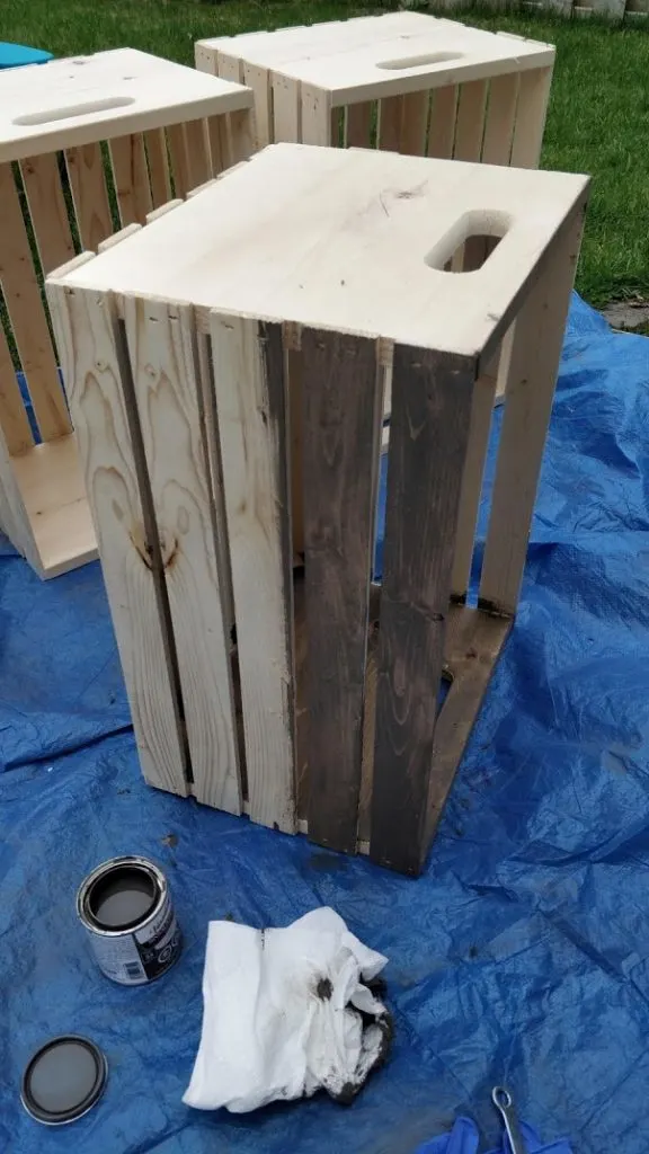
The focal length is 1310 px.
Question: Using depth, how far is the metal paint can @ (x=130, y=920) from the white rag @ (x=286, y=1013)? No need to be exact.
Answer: around 0.2m

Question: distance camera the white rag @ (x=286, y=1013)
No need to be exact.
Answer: around 1.3m

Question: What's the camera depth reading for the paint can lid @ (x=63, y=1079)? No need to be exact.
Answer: around 1.3m

